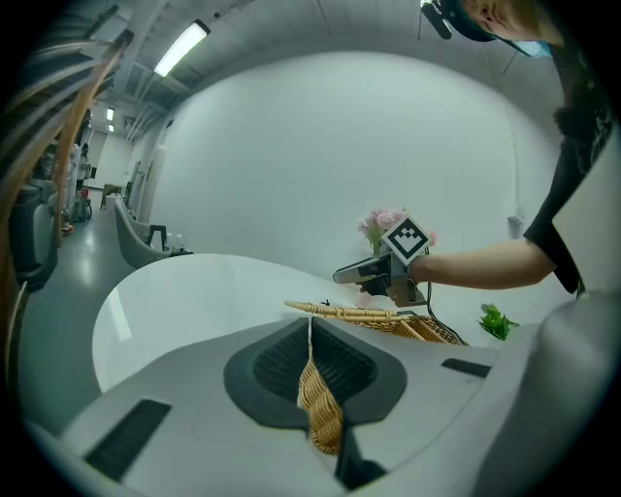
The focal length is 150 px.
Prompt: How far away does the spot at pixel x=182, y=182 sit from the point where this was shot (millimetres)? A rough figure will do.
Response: 1020

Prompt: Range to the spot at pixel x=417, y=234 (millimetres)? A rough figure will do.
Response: 221

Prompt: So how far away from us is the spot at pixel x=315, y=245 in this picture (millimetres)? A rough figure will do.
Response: 630

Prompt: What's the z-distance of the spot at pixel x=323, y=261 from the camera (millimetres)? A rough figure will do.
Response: 621

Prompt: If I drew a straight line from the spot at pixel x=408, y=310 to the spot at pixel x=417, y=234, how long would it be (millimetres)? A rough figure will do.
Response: 449

